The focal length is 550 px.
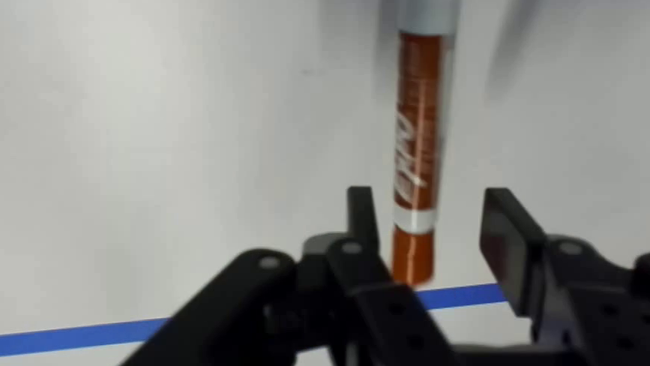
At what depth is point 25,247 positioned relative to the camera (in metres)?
0.256

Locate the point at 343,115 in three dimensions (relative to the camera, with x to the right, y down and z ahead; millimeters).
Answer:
(8, -27, 220)

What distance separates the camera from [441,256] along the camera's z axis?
0.997ft

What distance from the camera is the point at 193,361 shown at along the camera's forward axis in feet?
0.300

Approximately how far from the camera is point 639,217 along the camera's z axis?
0.986ft

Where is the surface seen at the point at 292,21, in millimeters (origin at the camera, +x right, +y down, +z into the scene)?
(-11, -55, 186)

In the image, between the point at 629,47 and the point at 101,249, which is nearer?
the point at 629,47

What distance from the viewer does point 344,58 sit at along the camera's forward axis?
0.200 meters

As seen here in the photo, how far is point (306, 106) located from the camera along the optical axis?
0.701 feet

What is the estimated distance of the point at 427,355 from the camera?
0.284 ft

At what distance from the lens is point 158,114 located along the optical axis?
208mm

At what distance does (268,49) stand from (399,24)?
0.047m

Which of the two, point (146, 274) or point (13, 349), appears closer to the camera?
point (146, 274)

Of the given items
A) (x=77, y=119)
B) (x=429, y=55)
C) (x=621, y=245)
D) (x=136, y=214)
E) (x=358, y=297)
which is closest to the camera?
(x=358, y=297)

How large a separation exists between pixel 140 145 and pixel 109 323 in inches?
5.53

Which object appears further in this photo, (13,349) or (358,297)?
(13,349)

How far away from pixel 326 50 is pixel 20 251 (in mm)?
174

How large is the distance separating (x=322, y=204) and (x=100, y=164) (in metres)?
0.098

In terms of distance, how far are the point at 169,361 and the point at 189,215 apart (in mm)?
166

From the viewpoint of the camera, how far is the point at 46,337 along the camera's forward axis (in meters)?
0.315

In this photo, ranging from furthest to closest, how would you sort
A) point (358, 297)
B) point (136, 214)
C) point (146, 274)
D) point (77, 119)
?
point (146, 274)
point (136, 214)
point (77, 119)
point (358, 297)

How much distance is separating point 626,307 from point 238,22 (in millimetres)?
141

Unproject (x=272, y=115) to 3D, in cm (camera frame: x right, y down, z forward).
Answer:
(-2.1, -2.7, 21.5)
